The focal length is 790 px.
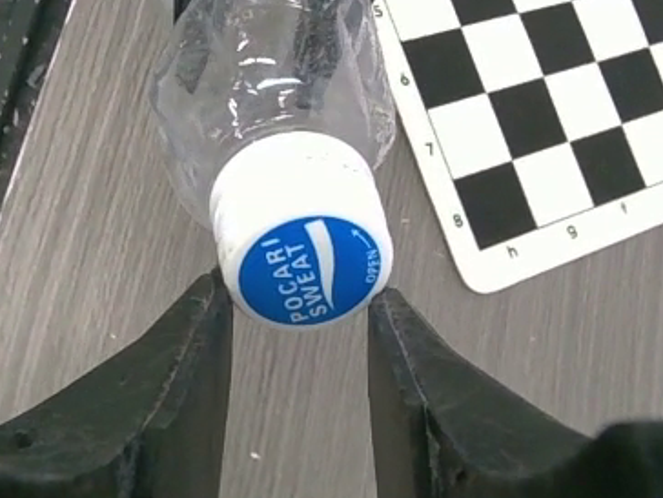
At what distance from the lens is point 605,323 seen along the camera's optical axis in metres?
0.404

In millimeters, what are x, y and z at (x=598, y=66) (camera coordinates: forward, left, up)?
(428, -145, 100)

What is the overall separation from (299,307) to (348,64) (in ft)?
0.170

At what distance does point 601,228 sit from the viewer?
41.1cm

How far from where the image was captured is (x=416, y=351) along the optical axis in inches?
4.22

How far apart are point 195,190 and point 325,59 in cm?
3.7

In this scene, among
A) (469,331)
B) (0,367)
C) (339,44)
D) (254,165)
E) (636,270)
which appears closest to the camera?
(254,165)

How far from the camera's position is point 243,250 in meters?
0.131

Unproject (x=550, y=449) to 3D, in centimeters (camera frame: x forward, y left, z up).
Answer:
(7.6, -2.1, -1.9)

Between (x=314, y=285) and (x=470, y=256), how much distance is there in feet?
0.839

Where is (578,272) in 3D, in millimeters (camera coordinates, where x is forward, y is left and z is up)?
(403, -125, -12)

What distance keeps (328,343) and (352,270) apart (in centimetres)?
22.3

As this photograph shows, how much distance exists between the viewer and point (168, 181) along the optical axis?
1.129ft

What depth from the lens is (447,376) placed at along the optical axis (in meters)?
0.098

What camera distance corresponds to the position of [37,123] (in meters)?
0.330

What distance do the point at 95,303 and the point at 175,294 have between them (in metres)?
0.033

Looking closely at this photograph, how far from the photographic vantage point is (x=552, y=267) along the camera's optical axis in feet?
1.309

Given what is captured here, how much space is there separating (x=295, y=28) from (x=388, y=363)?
7.9 cm

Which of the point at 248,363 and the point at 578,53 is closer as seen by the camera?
the point at 248,363

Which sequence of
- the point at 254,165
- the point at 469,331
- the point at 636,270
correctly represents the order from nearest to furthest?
the point at 254,165 < the point at 469,331 < the point at 636,270

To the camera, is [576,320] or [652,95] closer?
[576,320]

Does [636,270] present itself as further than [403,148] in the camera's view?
Yes

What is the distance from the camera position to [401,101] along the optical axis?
1.261 feet
